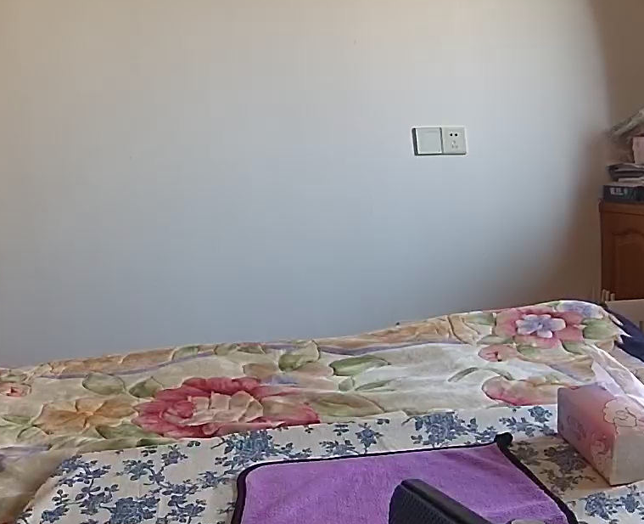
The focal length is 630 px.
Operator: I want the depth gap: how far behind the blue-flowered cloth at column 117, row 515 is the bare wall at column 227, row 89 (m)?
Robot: ~1.28 m
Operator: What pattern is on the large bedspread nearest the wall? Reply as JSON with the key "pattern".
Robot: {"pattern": "floral"}
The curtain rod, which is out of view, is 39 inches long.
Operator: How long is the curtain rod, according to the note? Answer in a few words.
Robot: 39 inches
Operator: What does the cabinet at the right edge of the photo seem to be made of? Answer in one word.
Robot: Wood
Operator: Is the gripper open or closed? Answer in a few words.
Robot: Can't tell from this view
